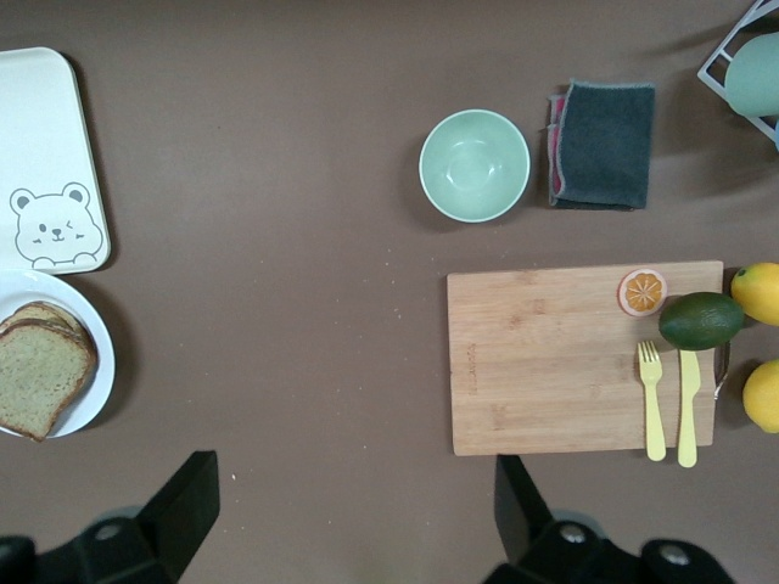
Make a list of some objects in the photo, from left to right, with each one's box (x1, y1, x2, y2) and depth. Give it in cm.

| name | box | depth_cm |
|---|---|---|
| white plate | [0, 269, 116, 438] | 59.4 |
| white bear tray | [0, 47, 110, 274] | 59.7 |
| bread slice | [0, 319, 96, 442] | 57.7 |
| bread slice | [0, 302, 69, 332] | 59.3 |
| bread slice | [28, 301, 93, 346] | 59.5 |
| green bowl | [419, 109, 529, 223] | 55.0 |
| wooden cutting board | [448, 260, 723, 455] | 58.6 |
| dark folded cloth | [548, 80, 655, 210] | 53.5 |
| orange slice | [618, 268, 667, 316] | 56.2 |
| yellow fork | [638, 341, 666, 461] | 57.1 |
| green avocado | [658, 292, 744, 350] | 51.0 |
| yellow knife | [678, 350, 701, 468] | 57.5 |

